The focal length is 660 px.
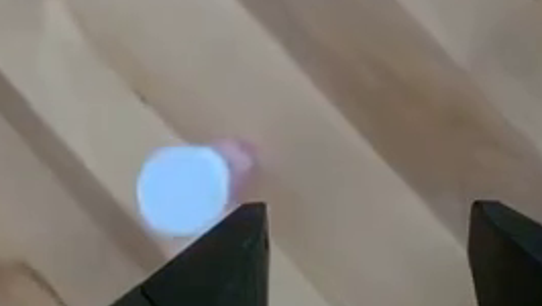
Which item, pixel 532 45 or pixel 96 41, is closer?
pixel 532 45

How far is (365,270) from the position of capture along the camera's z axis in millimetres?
258

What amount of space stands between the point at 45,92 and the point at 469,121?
0.545 ft

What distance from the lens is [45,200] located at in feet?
0.895

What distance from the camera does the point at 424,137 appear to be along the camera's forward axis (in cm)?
24.8

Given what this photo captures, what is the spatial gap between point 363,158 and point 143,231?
9.2cm

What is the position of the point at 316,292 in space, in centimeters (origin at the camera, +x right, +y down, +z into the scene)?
(1.9, 5.4, 26.2)

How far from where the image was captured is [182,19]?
0.837 feet

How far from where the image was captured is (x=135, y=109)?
262mm

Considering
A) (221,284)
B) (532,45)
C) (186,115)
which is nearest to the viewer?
(221,284)

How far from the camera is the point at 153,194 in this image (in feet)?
0.647

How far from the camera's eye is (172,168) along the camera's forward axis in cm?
19.5

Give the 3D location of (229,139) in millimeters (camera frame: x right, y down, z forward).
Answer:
(-16, -5, 259)

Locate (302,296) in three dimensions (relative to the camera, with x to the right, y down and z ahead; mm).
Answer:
(13, 56, 263)

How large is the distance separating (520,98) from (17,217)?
0.669ft

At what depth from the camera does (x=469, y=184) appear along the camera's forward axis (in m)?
0.248

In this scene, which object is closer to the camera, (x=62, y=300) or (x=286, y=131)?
(x=286, y=131)

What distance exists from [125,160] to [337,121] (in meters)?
0.085

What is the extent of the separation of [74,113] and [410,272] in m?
0.146

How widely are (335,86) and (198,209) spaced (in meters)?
0.082

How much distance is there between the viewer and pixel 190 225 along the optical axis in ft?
0.644

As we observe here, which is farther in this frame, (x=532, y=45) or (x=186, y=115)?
(x=186, y=115)

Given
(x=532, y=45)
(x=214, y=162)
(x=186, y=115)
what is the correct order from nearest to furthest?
(x=214, y=162)
(x=532, y=45)
(x=186, y=115)
